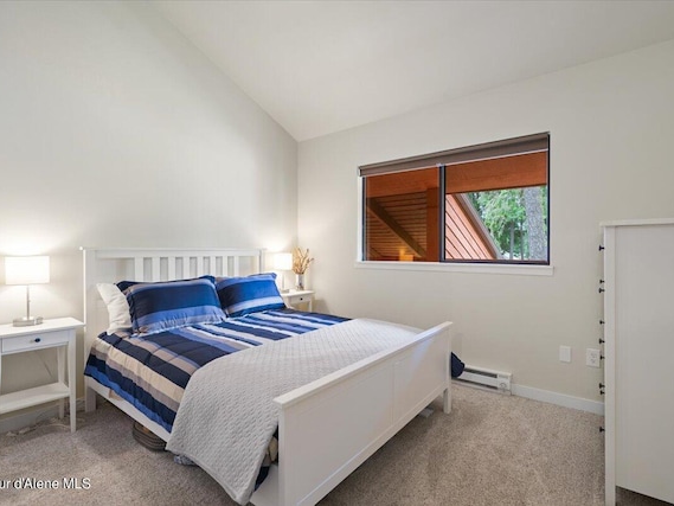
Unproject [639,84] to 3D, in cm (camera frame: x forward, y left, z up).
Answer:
(234, -198, 110)

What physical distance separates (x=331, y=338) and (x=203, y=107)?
2.55 metres

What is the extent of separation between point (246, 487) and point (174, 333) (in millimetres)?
1358

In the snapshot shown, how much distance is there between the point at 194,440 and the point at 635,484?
1930 mm

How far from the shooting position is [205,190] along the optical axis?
3510mm

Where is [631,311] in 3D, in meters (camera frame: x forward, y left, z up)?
(1.57, -1.29, -0.25)

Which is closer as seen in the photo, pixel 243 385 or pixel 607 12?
pixel 243 385

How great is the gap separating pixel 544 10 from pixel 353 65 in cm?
144

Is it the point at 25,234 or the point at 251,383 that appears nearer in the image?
the point at 251,383

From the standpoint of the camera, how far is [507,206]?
9.94 ft

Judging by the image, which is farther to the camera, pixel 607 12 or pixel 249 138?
pixel 249 138

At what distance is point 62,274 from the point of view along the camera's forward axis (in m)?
2.66

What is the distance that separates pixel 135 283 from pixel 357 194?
2.18 m

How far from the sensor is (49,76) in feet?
8.44

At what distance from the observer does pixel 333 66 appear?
3.20 m

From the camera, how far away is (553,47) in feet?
8.14

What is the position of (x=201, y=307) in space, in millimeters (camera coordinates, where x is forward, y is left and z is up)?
(2746, 997, -404)

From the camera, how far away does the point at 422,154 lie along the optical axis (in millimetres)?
3367

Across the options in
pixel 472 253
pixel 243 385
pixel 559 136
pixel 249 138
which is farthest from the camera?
pixel 249 138

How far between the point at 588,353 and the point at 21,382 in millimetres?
3852

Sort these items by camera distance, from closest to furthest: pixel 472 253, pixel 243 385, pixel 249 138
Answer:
pixel 243 385 → pixel 472 253 → pixel 249 138

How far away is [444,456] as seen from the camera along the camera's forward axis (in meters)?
2.00

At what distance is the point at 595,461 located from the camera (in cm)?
193
